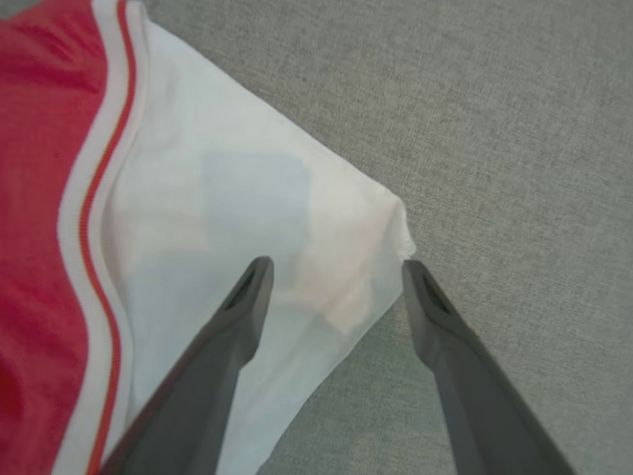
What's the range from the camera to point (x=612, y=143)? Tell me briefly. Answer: Somewhere near 5.6 inches.
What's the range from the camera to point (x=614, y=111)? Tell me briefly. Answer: Somewhere near 5.5 inches.
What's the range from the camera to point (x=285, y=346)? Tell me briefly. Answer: Somewhere near 5.0 inches.
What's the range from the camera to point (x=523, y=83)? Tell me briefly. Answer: Somewhere near 5.2 inches.
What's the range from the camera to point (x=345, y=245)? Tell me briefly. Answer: Somewhere near 4.9 inches.
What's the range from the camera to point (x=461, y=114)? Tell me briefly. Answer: Somewhere near 5.1 inches.
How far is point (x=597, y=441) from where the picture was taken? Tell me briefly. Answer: Close to 6.4 inches.
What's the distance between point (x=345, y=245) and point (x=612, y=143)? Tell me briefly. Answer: Around 5.3 inches, point to point.
